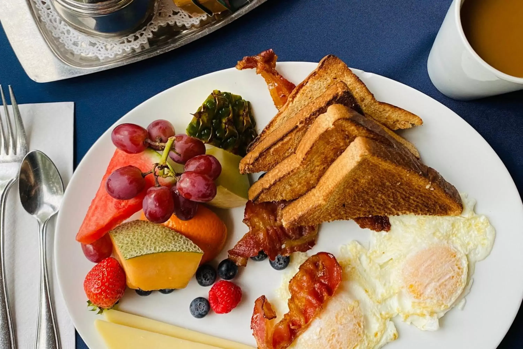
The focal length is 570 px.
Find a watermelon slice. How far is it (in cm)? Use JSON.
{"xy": [114, 207], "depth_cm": 38.2}
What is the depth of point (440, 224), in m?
0.383
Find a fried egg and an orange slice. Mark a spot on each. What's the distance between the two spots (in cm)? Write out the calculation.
Fried egg: pixel (421, 263), depth ≈ 37.7 cm
Orange slice: pixel (201, 231), depth ≈ 38.2 cm
Offset in the image plane ≈ 14.7 cm
Depth offset = 38.2 - 37.7 = 0.5 cm
Total distance = √(offset in the image plane² + depth offset²) = √(14.7² + 0.5²) = 14.7 cm
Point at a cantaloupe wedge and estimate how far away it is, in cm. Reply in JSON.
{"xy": [154, 255], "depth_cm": 36.4}
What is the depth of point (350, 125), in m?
0.338
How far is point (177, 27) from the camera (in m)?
0.429
